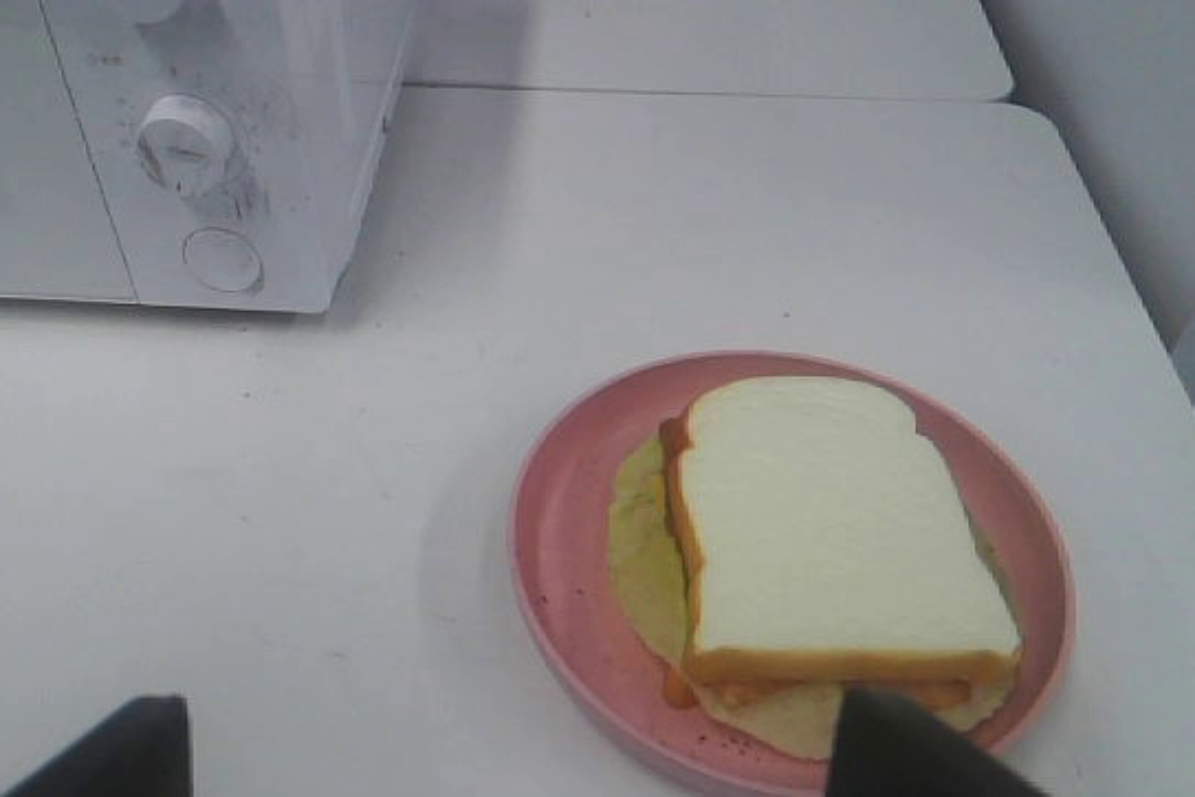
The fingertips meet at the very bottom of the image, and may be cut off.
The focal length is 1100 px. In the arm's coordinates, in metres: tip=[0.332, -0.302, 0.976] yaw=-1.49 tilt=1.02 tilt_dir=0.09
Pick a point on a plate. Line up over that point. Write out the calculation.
Plate: pixel (566, 518)
Spot straight below the gripper: below the image
Error right in the image ≈ 0.028 m
Error up in the image ≈ 0.211 m
Image right, in the arm's axes = (cos(yaw), sin(yaw)) = (cos(-1.49), sin(-1.49)) = (0.081, -0.997)
Image up, in the arm's axes = (-sin(yaw), cos(yaw)) = (0.997, 0.081)
Move = error right · image right + error up · image up = 0.028 · (0.081, -0.997) + 0.211 · (0.997, 0.081) = (0.213, -0.011) m
Target = tip + move = (0.332, -0.302) + (0.213, -0.011) = (0.545, -0.313) m
Distance to move = √(0.213² + (-0.011)²) = 0.213 m
Lined up already (within 0.02 m)? 0.213 ≥ 0.02, so no
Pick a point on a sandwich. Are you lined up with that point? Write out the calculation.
Sandwich: pixel (819, 527)
Spot straight below the gripper: below the image
Error right in the image ≈ 0.113 m
Error up in the image ≈ 0.174 m
Image right, in the arm's axes = (cos(yaw), sin(yaw)) = (cos(-1.49), sin(-1.49)) = (0.081, -0.997)
Image up, in the arm's axes = (-sin(yaw), cos(yaw)) = (0.997, 0.081)
Move = error right · image right + error up · image up = 0.113 · (0.081, -0.997) + 0.174 · (0.997, 0.081) = (0.183, -0.099) m
Target = tip + move = (0.332, -0.302) + (0.183, -0.099) = (0.515, -0.401) m
Distance to move = √(0.183² + (-0.099)²) = 0.208 m
Lined up (within 0.02 m)? 0.208 ≥ 0.02, so no
